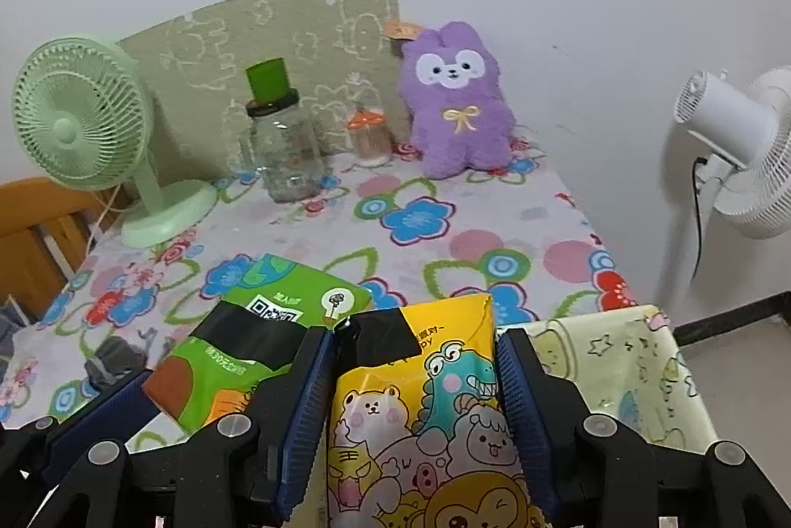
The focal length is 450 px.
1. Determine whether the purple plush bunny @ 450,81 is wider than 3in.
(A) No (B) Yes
(B)
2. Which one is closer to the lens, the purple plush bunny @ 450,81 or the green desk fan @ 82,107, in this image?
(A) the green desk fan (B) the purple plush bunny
(A)
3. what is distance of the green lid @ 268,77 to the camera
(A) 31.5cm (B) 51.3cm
(B)
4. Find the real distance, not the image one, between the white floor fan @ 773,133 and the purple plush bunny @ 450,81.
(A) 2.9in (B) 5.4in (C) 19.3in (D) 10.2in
(C)
